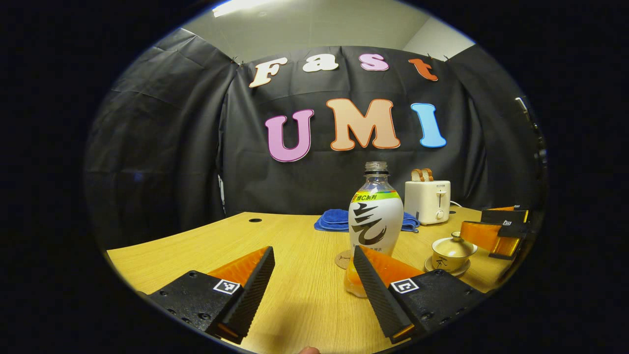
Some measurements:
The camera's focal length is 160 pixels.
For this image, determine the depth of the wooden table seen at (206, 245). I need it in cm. 30.2 cm
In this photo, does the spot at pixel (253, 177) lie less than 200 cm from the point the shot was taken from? yep
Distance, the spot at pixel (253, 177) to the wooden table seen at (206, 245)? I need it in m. 0.497 m
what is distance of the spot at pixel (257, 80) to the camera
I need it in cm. 79.4 cm
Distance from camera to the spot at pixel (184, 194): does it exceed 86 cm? nope
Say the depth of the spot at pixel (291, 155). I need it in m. 0.754 m
